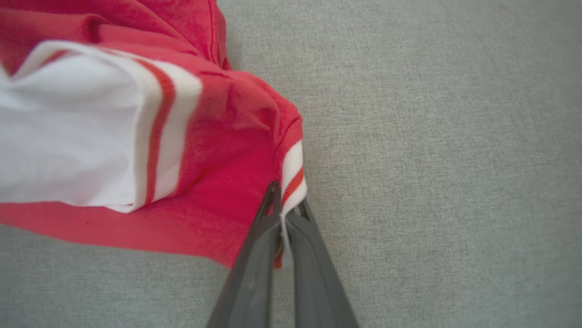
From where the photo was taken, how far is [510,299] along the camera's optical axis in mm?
121

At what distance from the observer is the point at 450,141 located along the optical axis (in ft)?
0.467

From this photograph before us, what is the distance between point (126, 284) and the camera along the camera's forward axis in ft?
0.425

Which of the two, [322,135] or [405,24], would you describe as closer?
[322,135]

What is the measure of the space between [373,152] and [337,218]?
49 millimetres

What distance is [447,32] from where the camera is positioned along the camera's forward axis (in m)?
0.170

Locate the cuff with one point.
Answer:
(293, 175)

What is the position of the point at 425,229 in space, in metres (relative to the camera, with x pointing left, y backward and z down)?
(-0.080, -0.130, 0.029)

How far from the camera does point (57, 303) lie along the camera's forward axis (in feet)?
0.422

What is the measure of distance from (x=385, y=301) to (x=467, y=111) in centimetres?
13.6

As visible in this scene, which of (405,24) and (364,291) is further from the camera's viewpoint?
(405,24)

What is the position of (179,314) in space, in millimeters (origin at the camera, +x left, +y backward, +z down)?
(64, -124, 76)

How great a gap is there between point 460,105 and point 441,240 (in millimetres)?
94

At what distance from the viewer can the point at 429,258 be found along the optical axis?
0.416 feet

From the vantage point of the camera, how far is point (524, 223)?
12.8 cm

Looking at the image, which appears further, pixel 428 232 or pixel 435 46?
pixel 435 46

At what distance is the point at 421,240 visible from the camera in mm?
129

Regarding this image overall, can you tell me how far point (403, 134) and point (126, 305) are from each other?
0.660 feet
